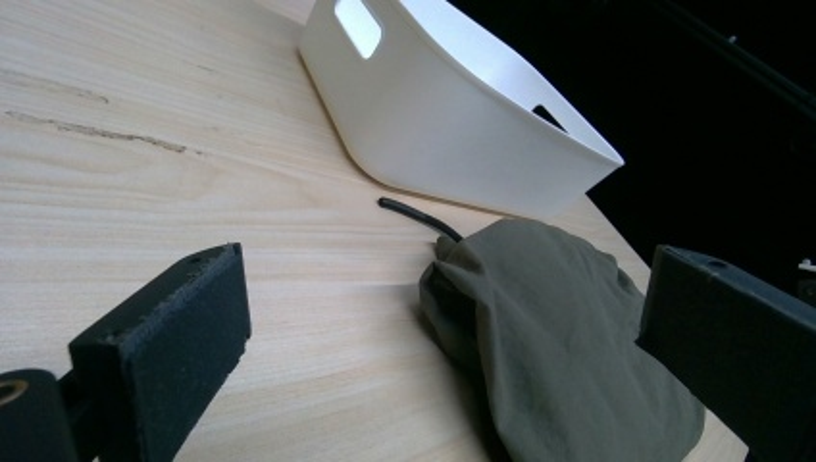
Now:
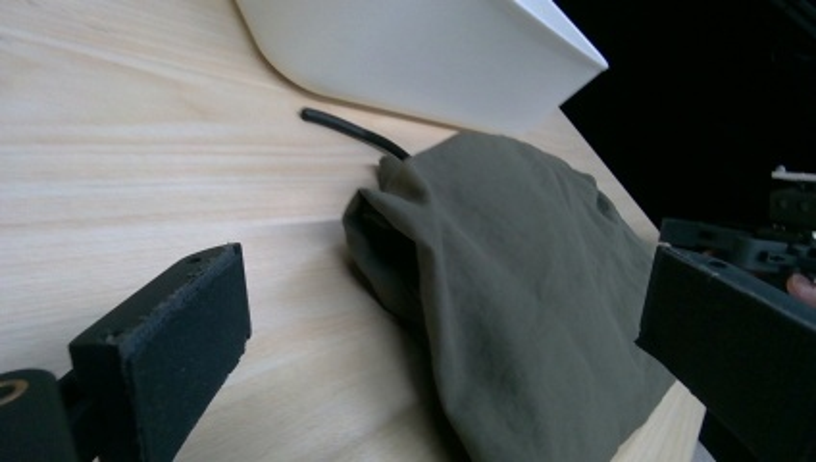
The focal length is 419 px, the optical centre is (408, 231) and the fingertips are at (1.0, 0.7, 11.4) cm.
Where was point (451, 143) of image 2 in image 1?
[495, 226]
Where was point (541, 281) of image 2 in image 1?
[569, 338]
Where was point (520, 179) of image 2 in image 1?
[551, 257]
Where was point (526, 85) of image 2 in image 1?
[553, 179]
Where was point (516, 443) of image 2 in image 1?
[552, 459]
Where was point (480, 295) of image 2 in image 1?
[522, 345]
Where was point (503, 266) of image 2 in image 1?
[540, 325]
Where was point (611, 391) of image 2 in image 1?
[631, 435]
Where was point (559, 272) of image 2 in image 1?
[583, 331]
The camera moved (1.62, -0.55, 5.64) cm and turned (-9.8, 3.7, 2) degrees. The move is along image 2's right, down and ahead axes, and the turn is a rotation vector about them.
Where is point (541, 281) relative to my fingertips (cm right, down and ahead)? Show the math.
Match in image 1: (569, 338)
Lens distortion: small
Corrected for the turn = (569, 338) rotated by (9.8, -3.7, -2) degrees = (537, 258)
Disparity in y = 258 - 281 = -23 px
Pixels from centre = 258 - 231 = 27 px
Depth = (focal length * move down - pixels from centre * move ahead) / disparity = (419 * (-0.55) - 27 * 5.64) / (-23) = (-230.45 - 152.28) / (-23) = -382.73 / (-23) = 16.6 cm
Right of the camera = (x - centre x) * depth / focal length = (541 - 408) * 16.6 / 419 = 5.3 cm
Down from the camera = (y - centre y) * depth / focal length = (281 - 231) * 16.6 / 419 = 2.0 cm
From the fingertips = (right, down, depth) - fingertips = (5.3, 2.0, 16.6) - (1.0, 0.7, 11.4) = (4.3, 1.3, 5.2) cm
Between the fingers? no
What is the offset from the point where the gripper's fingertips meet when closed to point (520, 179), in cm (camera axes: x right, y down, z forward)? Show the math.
Match in image 1: (551, 257)
Lens distortion: small
Corrected for the turn = (551, 257) rotated by (9.8, -3.7, -2) degrees = (522, 181)
Disparity in x = 522 - 520 = 2 px, too small to triangulate
Estimated depth ~ 20.6 cm
Right of the camera = (x - centre x) * depth / focal length = (520 - 408) * 20.6 / 419 = 5.5 cm
Down from the camera = (y - centre y) * depth / focal length = (179 - 231) * 20.6 / 419 = -2.6 cm
From the fingertips = (right, down, depth) - fingertips = (5.5, -2.6, 20.6) - (1.0, 0.7, 11.4) = (4.5, -3.3, 9.2) cm
Between the fingers? no
